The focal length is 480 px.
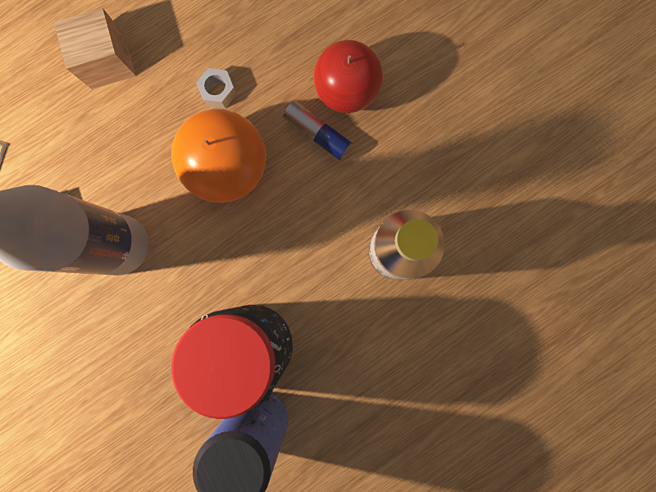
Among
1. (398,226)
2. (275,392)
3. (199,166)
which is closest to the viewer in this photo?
(398,226)

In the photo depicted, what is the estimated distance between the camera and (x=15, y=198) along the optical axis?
11.84 inches

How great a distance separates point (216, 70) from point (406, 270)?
10.67 inches

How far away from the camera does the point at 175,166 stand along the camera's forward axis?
415 millimetres

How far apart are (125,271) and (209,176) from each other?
133 millimetres

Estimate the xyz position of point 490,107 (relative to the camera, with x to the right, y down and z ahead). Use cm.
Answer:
(16.2, -13.8, 47.6)

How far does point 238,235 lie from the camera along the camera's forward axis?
468mm

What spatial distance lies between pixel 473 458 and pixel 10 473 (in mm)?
437

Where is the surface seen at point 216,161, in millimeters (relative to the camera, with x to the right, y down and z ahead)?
(-93, -70, 398)

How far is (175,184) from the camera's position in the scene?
0.474 meters

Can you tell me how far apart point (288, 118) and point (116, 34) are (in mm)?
184

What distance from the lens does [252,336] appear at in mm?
331

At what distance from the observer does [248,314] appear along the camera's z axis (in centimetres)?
35.2

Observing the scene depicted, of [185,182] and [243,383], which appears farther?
[185,182]

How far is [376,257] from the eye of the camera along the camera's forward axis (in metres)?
0.396

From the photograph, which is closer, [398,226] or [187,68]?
[398,226]

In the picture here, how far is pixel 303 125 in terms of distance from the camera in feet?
1.501
